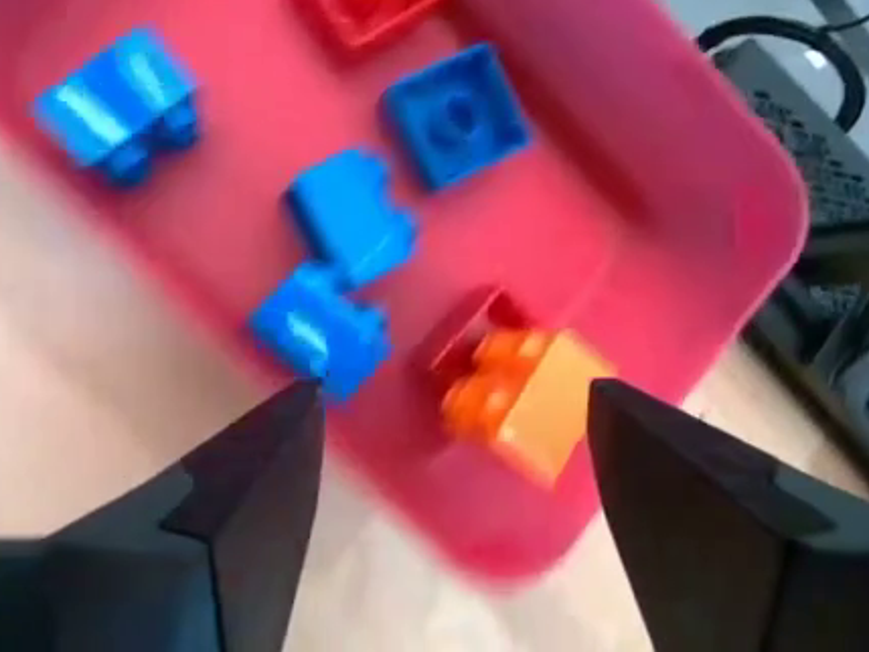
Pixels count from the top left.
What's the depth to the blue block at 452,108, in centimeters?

about 18.3 centimeters

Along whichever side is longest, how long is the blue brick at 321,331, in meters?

about 0.032 meters

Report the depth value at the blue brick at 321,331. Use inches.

about 6.4 inches

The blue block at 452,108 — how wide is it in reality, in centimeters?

about 3.5 centimeters

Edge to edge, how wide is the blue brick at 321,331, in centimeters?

about 2.2 centimeters

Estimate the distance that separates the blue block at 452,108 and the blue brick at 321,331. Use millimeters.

about 73 millimeters

